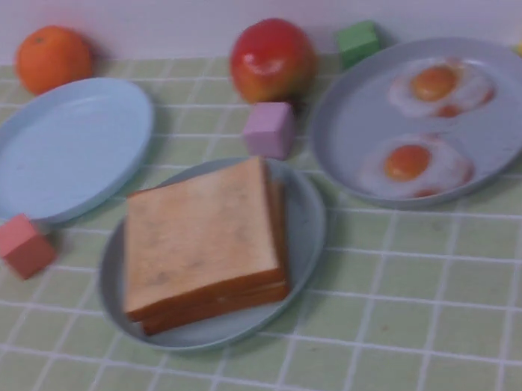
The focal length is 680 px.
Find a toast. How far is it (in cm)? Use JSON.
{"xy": [203, 253], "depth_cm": 49.6}
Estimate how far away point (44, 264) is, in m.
0.592
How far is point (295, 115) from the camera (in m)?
0.621
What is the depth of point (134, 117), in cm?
66.7
